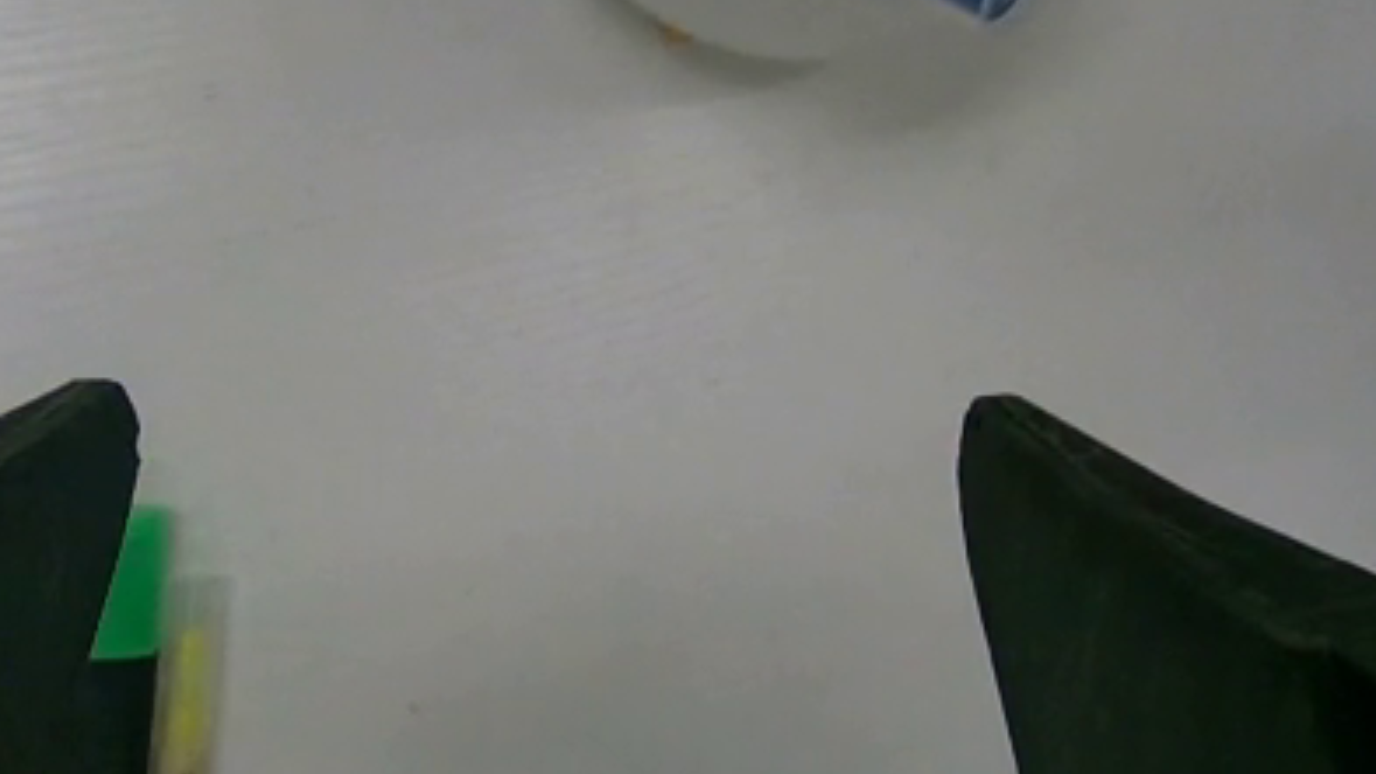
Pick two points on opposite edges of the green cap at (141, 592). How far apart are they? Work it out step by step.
True size ≈ 3.4 cm
Opposite edges: (123, 660), (164, 508)
Apparent size = √((164 - 123)² + (660 - 508)²) = 157 px
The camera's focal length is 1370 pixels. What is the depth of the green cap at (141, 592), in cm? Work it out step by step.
Depth = focal length × true size / apparent size = 1370 × 3.4 / 157 = 29.7 cm
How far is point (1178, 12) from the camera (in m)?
0.413
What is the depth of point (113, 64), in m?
0.320
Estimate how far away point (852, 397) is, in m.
0.371
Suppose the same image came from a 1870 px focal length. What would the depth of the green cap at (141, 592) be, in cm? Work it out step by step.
Depth = focal length × true size / apparent size = 1870 × 3.4 / 157 = 40.5 cm
